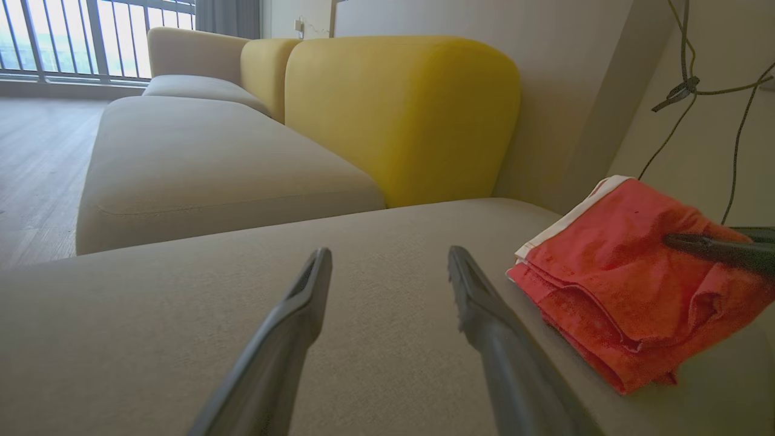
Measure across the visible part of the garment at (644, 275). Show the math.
Real span ≈ 16.3 cm
Edges: (582, 201), (705, 349)
Span in pixels = √((705 − 582)² + (349 − 201)²) = 192 px
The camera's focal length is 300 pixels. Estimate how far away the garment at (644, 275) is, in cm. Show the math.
Distance = focal length × real span ÷ span in pixels = 300 × 16.3 ÷ 192 = 25.5 cm
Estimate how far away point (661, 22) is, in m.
0.60
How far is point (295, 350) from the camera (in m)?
0.07
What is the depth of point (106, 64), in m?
2.67
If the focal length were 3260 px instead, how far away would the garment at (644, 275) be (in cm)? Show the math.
Distance = focal length × real span ÷ span in pixels = 3260 × 16.3 ÷ 192 = 276.8 cm
